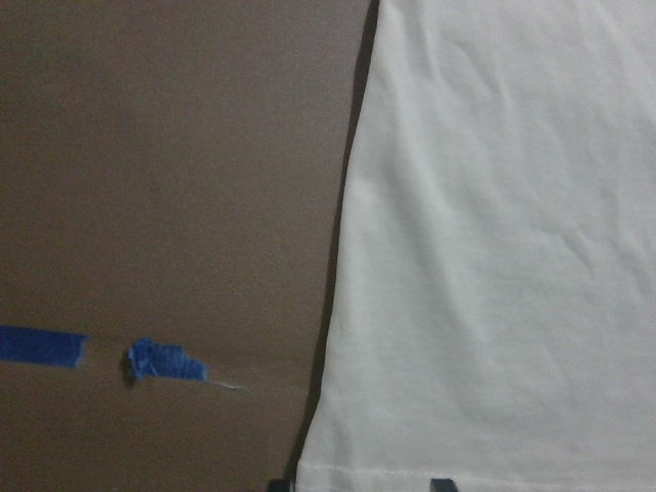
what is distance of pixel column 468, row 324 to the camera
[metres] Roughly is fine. about 0.18 metres
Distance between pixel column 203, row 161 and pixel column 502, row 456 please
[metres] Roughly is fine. about 0.16 metres
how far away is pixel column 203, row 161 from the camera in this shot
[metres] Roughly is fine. about 0.16 metres
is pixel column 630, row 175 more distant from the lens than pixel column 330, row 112 yes
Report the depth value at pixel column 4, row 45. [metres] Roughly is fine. about 0.14 metres
